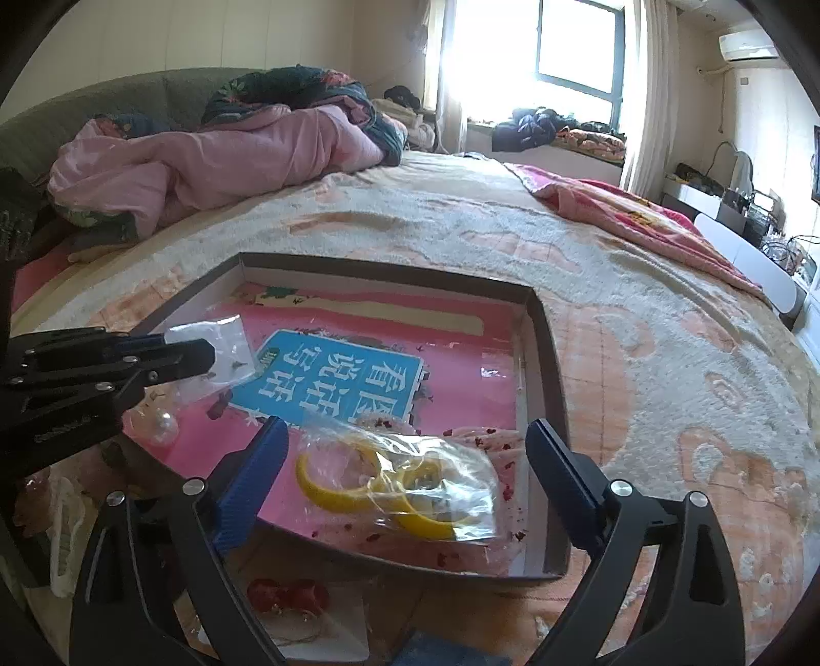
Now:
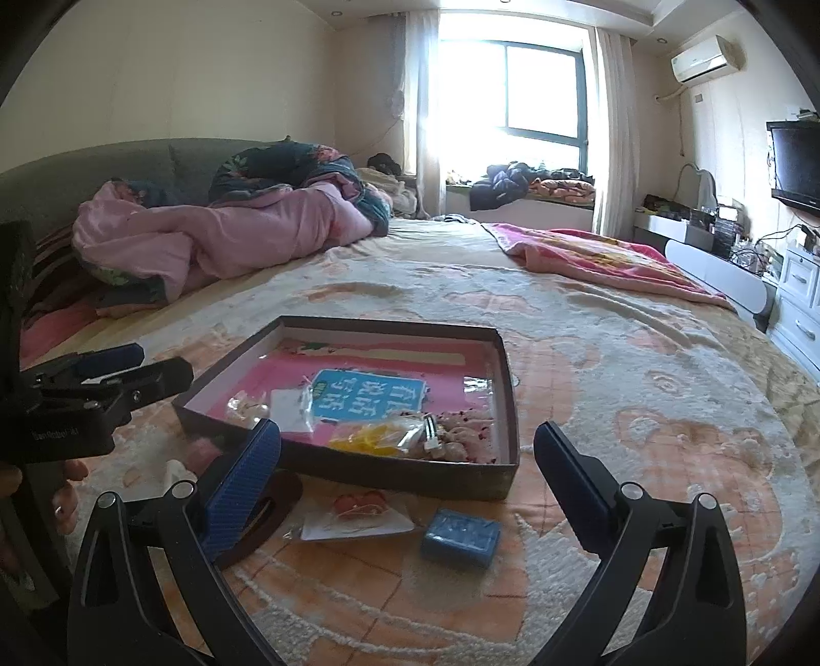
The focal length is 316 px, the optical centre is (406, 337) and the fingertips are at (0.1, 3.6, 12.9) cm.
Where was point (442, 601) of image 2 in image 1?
out of view
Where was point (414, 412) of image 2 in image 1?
[398, 420]
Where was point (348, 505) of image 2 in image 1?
[266, 602]
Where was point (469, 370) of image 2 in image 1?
[488, 345]
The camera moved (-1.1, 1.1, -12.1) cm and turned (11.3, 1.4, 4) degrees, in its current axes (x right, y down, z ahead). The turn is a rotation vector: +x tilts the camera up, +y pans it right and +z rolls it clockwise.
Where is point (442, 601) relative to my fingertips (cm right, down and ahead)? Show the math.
Same point in image 1: out of view, so can't triangulate
Depth by eye ≈ 12.9 cm
Right of the camera ≈ 2.0 cm
Down from the camera ≈ 14.8 cm
From the fingertips = (right, down, depth) − fingertips = (2.0, 14.8, 12.9) − (0.1, 3.6, 12.9) = (1.9, 11.2, 0.0) cm
Is that point where the fingertips would close? no
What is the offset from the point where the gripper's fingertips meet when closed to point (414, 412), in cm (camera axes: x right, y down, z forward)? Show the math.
Same point in image 1: (398, 420)
Lens distortion: small
With the camera's turn undone = (398, 420) rotated by (-11.3, -1.4, -4) degrees = (398, 492)
Parallax in y = 492 − 412 = 80 px
Pixels from centre = 492 − 337 = 155 px
Depth = (focal length × move down − pixels from centre × move ahead) ÷ parallax = (316 × 1.1 − 155 × (-12.1)) ÷ 80 = (347.6 − (-1875.5)) ÷ 80 = 2223.1 ÷ 80 = 27.8 cm
Right of the camera ≈ 0.7 cm
Down from the camera ≈ 6.8 cm
From the fingertips = (right, down, depth) − fingertips = (0.7, 6.8, 27.8) − (0.1, 3.6, 12.9) = (0.6, 3.2, 14.9) cm
Is that point where the fingertips would close? no
